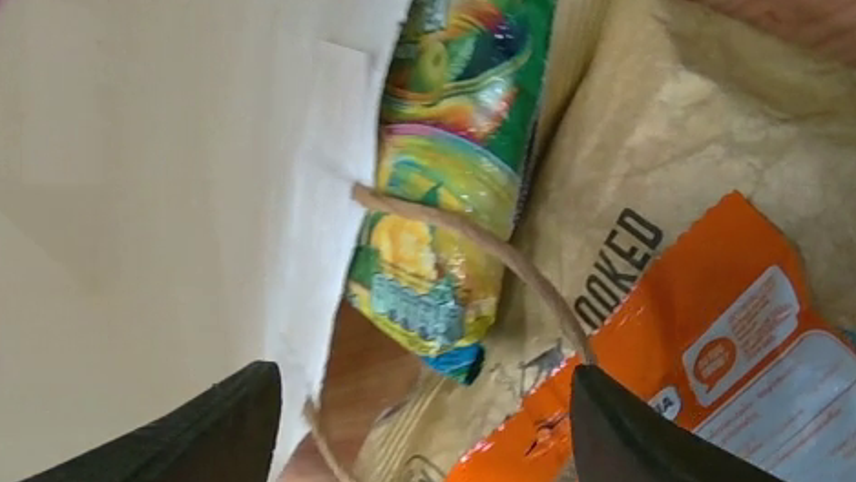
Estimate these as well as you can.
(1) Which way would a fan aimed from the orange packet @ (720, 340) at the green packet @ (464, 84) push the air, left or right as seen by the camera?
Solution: left
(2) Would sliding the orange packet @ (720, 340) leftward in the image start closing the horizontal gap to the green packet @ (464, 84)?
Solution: yes
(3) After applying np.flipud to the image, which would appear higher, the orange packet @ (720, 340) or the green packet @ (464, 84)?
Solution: the orange packet
